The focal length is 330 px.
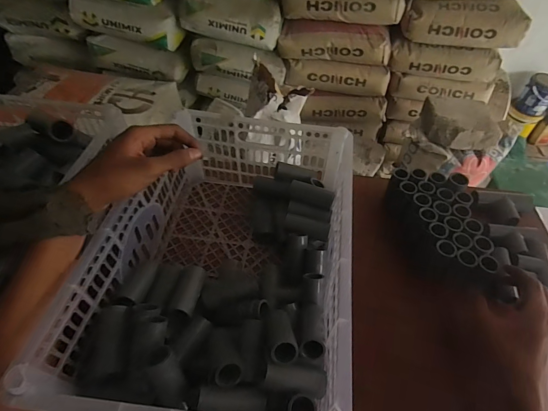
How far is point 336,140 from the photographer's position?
51.0 centimetres

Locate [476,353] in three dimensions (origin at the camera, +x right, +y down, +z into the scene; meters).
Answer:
(0.251, 0.183, 0.391)

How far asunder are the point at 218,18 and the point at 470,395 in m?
1.253

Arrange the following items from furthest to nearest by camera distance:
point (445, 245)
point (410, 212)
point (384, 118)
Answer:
point (384, 118), point (410, 212), point (445, 245)

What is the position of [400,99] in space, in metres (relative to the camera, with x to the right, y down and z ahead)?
(0.525, -0.438, 1.348)

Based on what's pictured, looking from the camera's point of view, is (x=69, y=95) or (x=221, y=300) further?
(x=69, y=95)

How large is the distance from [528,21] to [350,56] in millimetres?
593

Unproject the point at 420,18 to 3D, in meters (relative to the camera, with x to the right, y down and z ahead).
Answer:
(0.503, -0.638, 1.112)

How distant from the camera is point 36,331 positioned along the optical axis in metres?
0.305

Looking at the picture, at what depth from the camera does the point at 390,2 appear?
3.543 ft

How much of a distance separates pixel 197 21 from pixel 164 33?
127 millimetres

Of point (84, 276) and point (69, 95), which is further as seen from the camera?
point (69, 95)

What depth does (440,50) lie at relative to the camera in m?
1.174

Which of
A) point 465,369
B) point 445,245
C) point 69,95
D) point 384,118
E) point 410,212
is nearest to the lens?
point 465,369

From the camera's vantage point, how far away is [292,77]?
1.296 m

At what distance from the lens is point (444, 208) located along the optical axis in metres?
0.504

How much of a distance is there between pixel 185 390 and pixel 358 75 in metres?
1.203

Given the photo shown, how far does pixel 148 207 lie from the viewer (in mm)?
459

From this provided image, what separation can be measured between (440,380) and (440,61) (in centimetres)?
116.7

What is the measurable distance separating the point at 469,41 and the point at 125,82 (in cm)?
121.3

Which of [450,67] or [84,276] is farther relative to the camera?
[450,67]

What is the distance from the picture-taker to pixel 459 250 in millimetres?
452

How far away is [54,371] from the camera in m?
0.328
